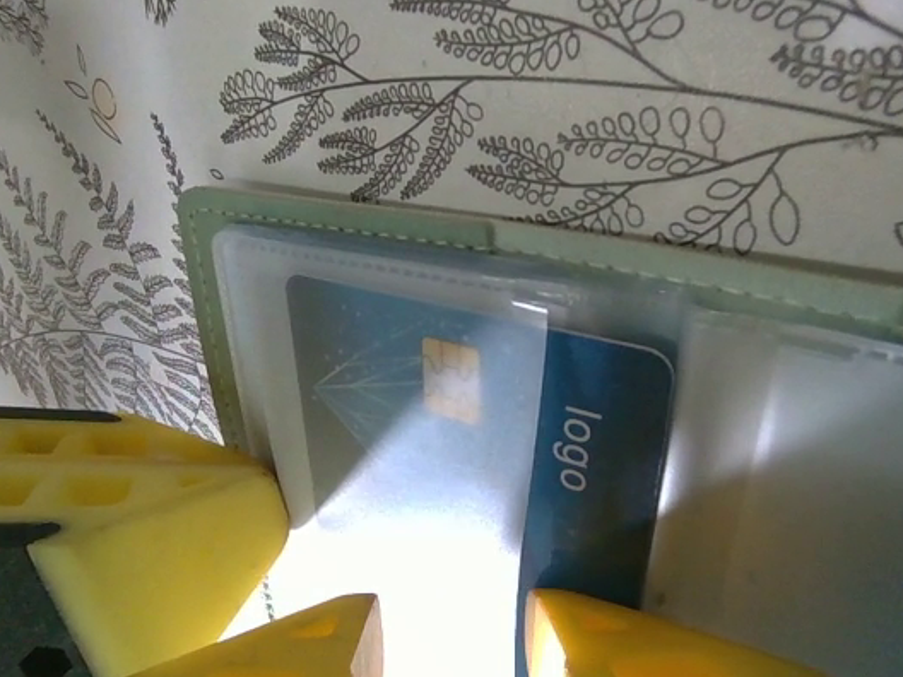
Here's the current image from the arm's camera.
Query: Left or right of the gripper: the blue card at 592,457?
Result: Right
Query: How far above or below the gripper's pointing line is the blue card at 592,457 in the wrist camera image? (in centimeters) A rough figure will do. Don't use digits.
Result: Up three centimetres
